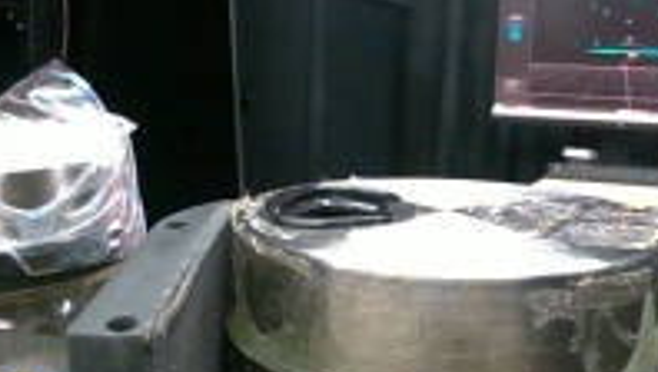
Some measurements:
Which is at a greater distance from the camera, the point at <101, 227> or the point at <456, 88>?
The point at <456, 88> is the farther one.
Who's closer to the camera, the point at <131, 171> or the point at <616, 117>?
The point at <131, 171>, I think.
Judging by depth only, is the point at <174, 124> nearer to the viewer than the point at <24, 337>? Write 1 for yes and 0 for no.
0
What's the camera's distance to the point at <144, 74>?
Around 1.42 m.
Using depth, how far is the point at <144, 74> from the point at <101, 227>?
I get 1.34 m.
